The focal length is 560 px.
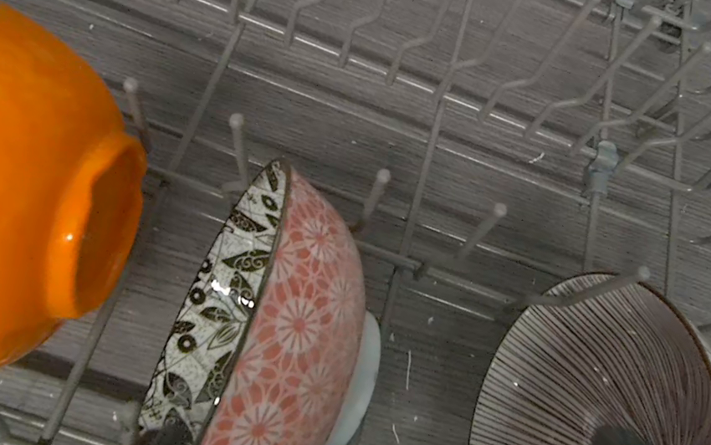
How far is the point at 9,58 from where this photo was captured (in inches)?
6.22

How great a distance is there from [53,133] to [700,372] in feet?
0.661

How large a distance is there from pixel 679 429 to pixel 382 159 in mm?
177

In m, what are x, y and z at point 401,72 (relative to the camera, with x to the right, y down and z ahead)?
(0.027, -0.083, 0.317)

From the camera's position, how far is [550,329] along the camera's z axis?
22.9 cm

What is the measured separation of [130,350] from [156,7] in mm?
168

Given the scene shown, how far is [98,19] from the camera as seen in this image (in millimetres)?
301

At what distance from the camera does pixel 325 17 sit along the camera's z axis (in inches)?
12.61

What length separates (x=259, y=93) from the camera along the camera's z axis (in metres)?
0.303

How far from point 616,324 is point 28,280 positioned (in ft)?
0.619

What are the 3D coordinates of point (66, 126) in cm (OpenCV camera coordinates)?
(-8.1, -2.7, 16.5)

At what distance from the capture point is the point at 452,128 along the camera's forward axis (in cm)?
31.3

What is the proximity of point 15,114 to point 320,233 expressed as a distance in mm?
86

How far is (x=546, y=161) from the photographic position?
317 millimetres

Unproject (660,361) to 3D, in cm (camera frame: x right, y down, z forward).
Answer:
(10.3, 4.3, 19.0)

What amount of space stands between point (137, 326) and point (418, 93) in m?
0.179

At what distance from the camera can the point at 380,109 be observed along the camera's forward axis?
1.015ft

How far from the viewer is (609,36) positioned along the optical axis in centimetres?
34.8
